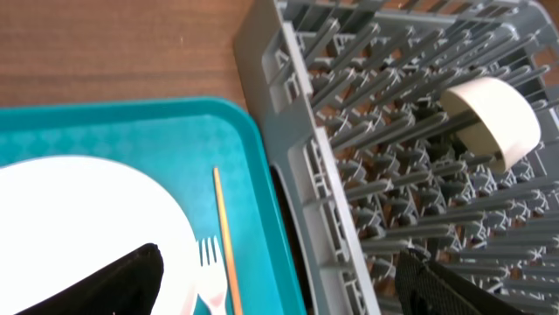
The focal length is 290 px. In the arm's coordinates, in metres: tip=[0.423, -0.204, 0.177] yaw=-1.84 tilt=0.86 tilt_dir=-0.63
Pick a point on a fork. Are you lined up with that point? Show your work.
Fork: pixel (212, 283)
Where the gripper would land if lowered vertically: (203, 257)
Gap right in the image ≈ 0.010 m
Gap up in the image ≈ -0.021 m
Image right, in the arm's axes = (cos(yaw), sin(yaw)) = (cos(-1.84), sin(-1.84)) = (-0.266, -0.964)
Image up, in the arm's axes = (-sin(yaw), cos(yaw)) = (0.964, -0.266)
Move = gap right × image right + gap up × image up = 0.010 × (-0.266, -0.964) + (-0.021) × (0.964, -0.266) = (-0.023, -0.004) m
New position = tip + move = (0.423, -0.204) + (-0.023, -0.004) = (0.400, -0.208) m
Distance to move = √((-0.023)² + (-0.004)²) = 0.023 m
Lined up (within 0.02 m)? 0.023 ≥ 0.02, so no
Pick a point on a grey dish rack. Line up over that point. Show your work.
Grey dish rack: pixel (376, 214)
Where the gripper would land if lowered vertically: (203, 257)
Gap right in the image ≈ 0.169 m
Gap up in the image ≈ 0.043 m
Image right, in the arm's axes = (cos(yaw), sin(yaw)) = (cos(-1.84), sin(-1.84)) = (-0.266, -0.964)
Image up, in the arm's axes = (-sin(yaw), cos(yaw)) = (0.964, -0.266)
Move = gap right × image right + gap up × image up = 0.169 × (-0.266, -0.964) + 0.043 × (0.964, -0.266) = (-0.004, -0.174) m
New position = tip + move = (0.423, -0.204) + (-0.004, -0.174) = (0.419, -0.378) m
Distance to move = √((-0.004)² + (-0.174)²) = 0.174 m
Lined up to begin with (within 0.02 m)? 0.174 ≥ 0.02, so no
